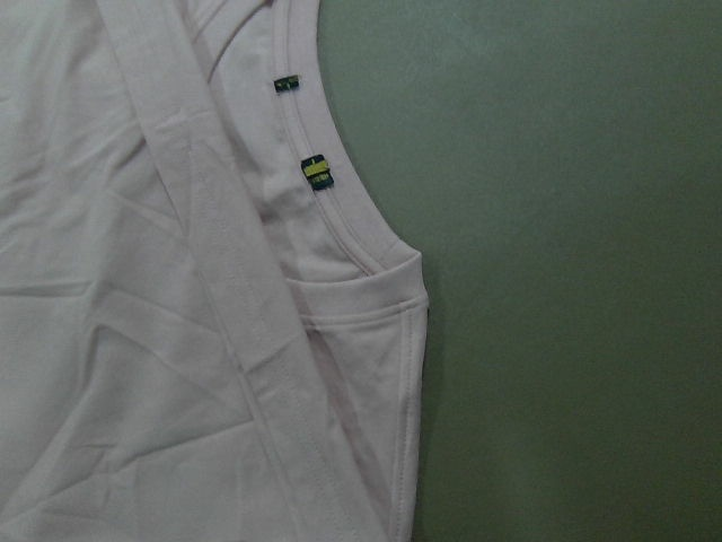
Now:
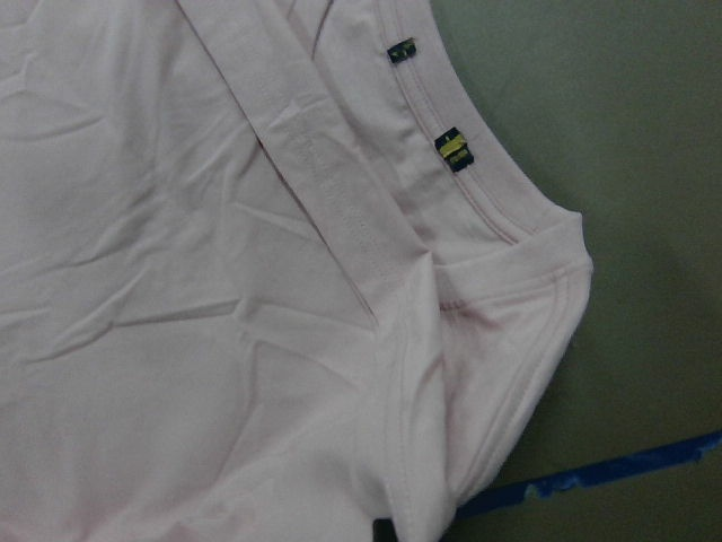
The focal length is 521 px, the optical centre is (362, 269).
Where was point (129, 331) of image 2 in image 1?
out of view
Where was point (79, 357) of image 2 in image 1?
out of view
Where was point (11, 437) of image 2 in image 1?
out of view
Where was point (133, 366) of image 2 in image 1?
out of view
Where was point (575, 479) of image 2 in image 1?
out of view
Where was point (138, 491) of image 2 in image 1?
out of view
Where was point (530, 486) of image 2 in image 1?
out of view
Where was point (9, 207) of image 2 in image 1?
out of view
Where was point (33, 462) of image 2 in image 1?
out of view
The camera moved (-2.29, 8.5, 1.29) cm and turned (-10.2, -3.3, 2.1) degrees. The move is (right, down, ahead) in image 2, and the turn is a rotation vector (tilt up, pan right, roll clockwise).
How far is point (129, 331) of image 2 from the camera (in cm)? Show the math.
Match in image 1: out of view, so can't triangulate
Depth by eye ~ 26.8 cm
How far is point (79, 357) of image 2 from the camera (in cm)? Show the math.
Match in image 1: out of view, so can't triangulate
Depth by eye ~ 27.4 cm
